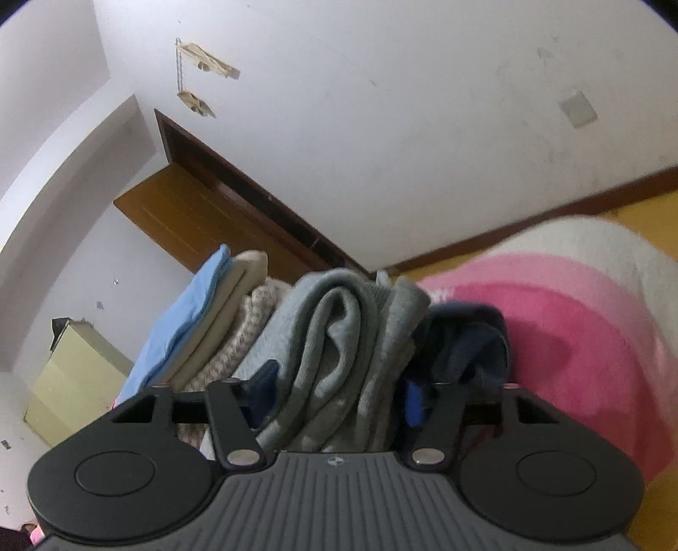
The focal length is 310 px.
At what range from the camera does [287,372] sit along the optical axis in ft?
0.358

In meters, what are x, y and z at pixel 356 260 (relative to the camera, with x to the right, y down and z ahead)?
(0.133, -0.204, 2.161)

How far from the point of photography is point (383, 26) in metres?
0.655

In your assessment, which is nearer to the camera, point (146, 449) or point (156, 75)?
point (146, 449)

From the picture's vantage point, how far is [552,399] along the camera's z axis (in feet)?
0.362

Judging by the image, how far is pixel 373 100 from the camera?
0.933 m

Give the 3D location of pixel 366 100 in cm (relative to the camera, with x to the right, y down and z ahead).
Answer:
(10.2, -65.2, 94.8)

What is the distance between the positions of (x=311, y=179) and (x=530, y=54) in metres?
1.266

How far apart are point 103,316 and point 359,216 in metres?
2.398

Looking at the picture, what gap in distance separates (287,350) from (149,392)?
5.1cm

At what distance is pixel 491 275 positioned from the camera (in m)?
0.177

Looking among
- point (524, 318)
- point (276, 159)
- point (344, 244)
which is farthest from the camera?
point (344, 244)

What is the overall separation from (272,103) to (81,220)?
7.813 feet

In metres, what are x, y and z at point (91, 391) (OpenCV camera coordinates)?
(-1.920, 0.798, 1.823)

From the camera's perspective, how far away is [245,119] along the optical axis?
4.683 ft

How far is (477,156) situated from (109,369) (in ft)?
8.749

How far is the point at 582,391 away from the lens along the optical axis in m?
0.105

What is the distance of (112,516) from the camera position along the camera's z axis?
3.2 cm

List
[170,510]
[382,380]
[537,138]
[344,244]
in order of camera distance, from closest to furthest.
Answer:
1. [170,510]
2. [382,380]
3. [537,138]
4. [344,244]

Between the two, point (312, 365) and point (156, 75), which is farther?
point (156, 75)

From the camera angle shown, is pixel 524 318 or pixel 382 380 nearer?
pixel 382 380

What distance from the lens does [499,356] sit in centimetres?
12.7

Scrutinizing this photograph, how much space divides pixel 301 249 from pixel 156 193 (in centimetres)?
144.5
